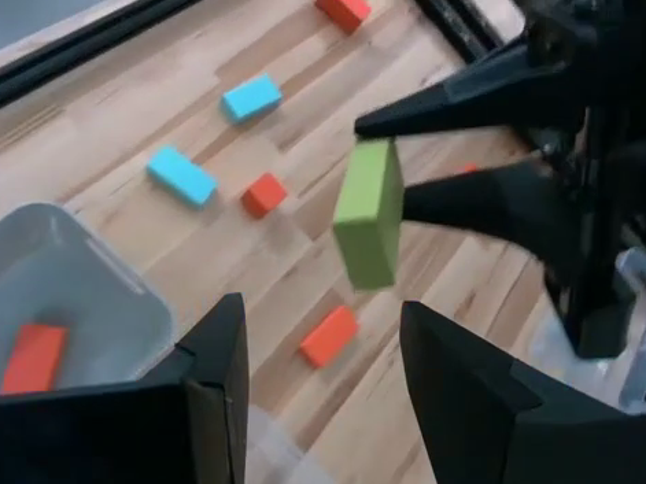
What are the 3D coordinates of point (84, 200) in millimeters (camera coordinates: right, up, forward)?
(-208, 36, 383)

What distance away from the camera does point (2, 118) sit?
36.9 cm

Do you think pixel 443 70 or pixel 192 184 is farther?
pixel 443 70

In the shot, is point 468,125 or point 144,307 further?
point 144,307

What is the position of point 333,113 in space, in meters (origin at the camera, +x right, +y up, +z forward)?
(0.013, 0.151, 0.522)

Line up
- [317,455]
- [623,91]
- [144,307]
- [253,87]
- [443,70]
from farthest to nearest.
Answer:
[443,70] → [253,87] → [317,455] → [144,307] → [623,91]

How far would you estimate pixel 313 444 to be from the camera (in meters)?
0.411

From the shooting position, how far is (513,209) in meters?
0.176

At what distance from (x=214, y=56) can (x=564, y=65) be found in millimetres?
400

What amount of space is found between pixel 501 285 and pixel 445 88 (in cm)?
45.8

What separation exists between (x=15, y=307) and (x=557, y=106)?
38.5 cm

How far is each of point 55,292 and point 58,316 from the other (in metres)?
0.019

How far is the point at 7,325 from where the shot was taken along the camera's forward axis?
0.336m

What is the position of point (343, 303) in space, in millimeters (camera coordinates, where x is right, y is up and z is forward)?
(21, -65, 467)

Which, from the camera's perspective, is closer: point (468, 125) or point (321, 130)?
point (468, 125)

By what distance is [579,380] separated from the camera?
1.889 feet

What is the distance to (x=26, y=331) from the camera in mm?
317

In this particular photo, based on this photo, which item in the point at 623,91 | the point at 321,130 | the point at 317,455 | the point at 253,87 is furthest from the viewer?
the point at 321,130

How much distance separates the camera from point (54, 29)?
403mm

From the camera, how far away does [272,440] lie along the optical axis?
398 millimetres

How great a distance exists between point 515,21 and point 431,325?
0.771 metres

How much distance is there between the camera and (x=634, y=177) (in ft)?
0.488

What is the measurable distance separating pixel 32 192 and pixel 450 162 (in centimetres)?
46.7
